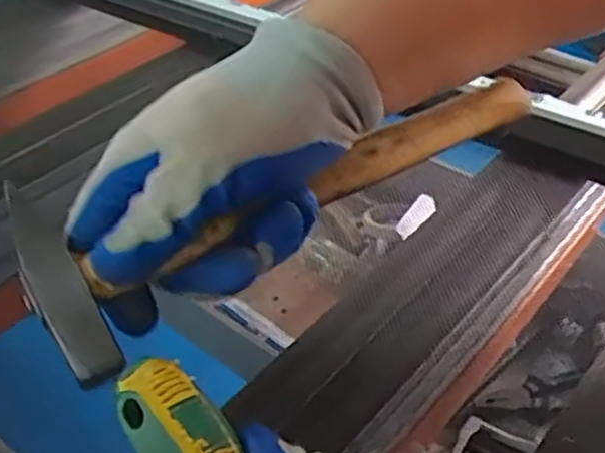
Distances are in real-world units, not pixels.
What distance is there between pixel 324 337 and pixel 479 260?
112mm

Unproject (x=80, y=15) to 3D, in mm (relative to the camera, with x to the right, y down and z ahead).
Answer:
(-204, -195, 663)

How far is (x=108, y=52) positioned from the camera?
713mm

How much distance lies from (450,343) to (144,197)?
0.192 metres

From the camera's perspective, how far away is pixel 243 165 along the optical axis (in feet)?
0.880

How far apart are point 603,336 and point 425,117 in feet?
2.123

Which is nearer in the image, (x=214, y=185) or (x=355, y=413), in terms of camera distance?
(x=214, y=185)

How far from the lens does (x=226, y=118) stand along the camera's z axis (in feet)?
0.889

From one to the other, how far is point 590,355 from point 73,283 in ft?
2.512

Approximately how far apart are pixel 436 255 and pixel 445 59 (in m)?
0.143

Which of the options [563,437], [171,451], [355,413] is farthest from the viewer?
[563,437]

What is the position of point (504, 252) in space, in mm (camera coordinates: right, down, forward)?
(120, 15, 423)

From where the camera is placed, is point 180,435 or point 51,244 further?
point 51,244

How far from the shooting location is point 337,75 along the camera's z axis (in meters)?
0.285

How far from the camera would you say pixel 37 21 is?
65.8 centimetres

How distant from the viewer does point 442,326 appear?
14.93 inches

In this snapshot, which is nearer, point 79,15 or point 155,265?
point 155,265

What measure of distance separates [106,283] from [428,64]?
0.163 m

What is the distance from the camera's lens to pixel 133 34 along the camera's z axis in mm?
707

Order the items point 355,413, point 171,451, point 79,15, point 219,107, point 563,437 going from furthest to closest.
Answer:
1. point 79,15
2. point 563,437
3. point 355,413
4. point 219,107
5. point 171,451

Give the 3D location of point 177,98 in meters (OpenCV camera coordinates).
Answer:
(-0.050, -0.051, 0.284)

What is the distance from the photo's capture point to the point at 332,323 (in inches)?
14.77

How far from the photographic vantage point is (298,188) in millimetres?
302
